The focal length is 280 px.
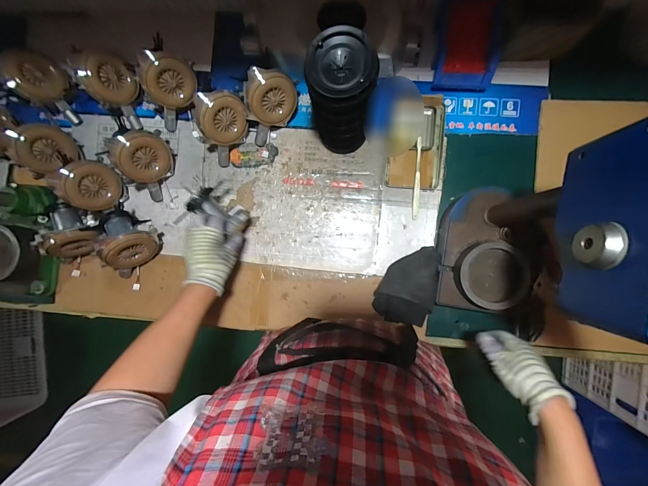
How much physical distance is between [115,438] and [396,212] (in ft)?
1.849

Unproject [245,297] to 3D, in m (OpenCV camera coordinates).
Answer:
(-0.180, 0.126, 0.634)

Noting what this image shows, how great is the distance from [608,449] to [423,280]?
1.493 meters

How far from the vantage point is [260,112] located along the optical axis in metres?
0.558

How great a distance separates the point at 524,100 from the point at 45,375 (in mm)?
2258

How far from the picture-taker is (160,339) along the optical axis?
1.249ft

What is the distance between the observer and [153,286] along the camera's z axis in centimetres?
65.0

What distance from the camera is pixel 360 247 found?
2.041 ft

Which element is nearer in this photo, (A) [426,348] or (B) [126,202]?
(A) [426,348]

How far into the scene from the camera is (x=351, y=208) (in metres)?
0.622

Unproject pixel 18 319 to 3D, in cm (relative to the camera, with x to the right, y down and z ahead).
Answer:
(-157.5, 39.5, 141.9)

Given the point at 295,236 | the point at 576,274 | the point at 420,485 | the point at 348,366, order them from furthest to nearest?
the point at 295,236 > the point at 576,274 > the point at 348,366 > the point at 420,485

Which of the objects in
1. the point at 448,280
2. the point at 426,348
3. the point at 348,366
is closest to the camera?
the point at 348,366

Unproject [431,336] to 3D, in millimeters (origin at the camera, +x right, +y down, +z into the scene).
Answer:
(235, 204, 602)

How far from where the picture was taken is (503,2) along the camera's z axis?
0.538m

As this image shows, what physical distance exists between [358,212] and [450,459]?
1.597 feet

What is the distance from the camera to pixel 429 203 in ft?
1.996

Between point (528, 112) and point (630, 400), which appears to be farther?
point (630, 400)

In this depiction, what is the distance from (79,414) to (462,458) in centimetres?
33.8

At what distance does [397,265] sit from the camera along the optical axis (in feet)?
1.843

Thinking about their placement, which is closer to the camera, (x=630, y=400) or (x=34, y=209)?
(x=34, y=209)

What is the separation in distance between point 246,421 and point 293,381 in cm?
4.7

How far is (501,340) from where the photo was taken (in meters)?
0.445
